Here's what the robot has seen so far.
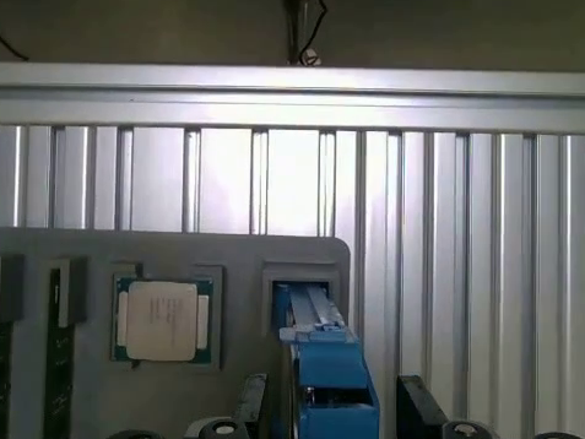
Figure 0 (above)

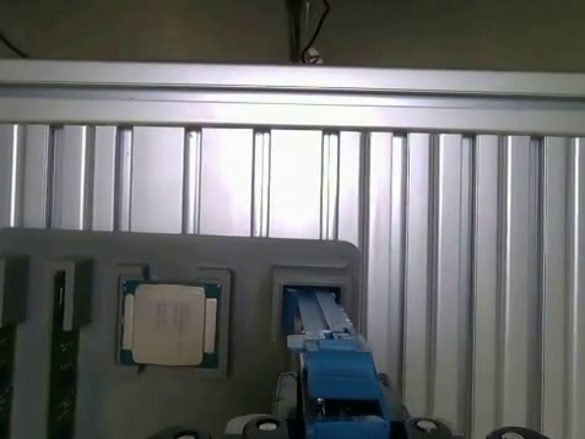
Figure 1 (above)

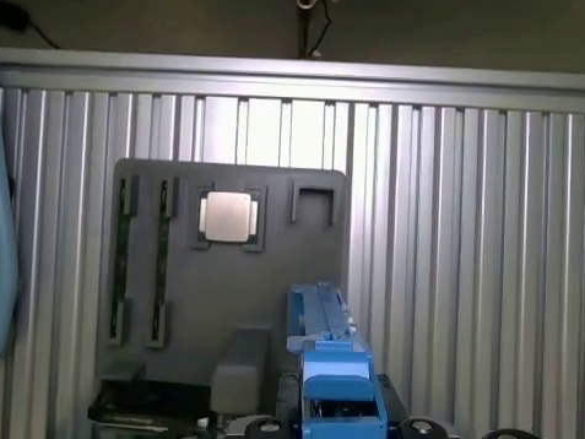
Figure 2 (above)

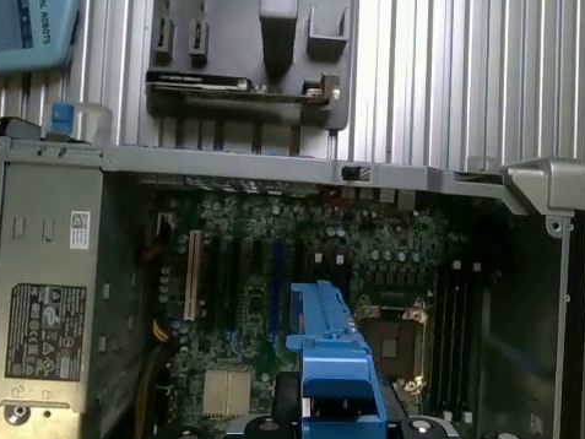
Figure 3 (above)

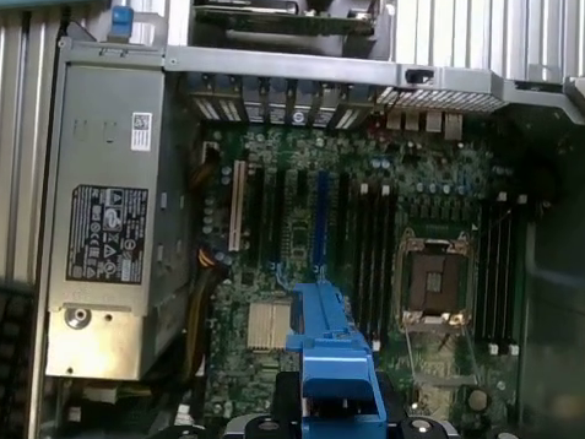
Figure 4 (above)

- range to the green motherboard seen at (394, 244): 48 cm
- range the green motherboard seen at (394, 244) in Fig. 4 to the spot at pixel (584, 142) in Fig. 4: 19 cm
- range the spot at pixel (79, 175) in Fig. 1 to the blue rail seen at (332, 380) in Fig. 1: 22 cm
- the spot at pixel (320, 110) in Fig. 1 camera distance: 28 cm
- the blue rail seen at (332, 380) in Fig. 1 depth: 11 cm
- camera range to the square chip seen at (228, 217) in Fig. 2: 41 cm
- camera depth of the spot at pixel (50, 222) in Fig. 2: 43 cm
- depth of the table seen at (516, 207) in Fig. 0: 28 cm
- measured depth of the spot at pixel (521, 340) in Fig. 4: 48 cm
